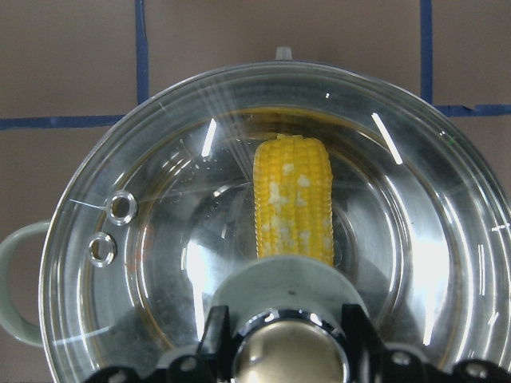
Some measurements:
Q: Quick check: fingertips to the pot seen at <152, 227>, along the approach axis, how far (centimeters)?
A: around 8.4 centimeters
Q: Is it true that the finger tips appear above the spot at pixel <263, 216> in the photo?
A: no
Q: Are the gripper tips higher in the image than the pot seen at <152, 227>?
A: no
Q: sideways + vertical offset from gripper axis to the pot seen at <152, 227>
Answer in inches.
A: left: 3.2 inches and up: 1.1 inches
